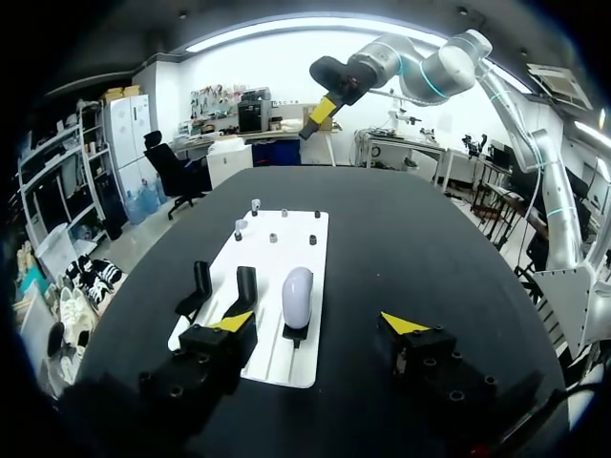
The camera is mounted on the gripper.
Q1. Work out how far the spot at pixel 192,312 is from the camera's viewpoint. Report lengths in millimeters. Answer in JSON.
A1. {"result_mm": 175}

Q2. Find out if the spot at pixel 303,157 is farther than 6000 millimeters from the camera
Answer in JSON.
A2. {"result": false}

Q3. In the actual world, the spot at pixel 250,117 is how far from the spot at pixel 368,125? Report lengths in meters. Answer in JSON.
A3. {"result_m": 1.680}

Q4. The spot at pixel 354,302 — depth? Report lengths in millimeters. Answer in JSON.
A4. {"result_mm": 222}

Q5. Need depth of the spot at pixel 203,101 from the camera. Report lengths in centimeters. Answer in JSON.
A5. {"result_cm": 238.6}

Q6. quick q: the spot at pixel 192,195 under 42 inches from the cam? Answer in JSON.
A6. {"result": false}

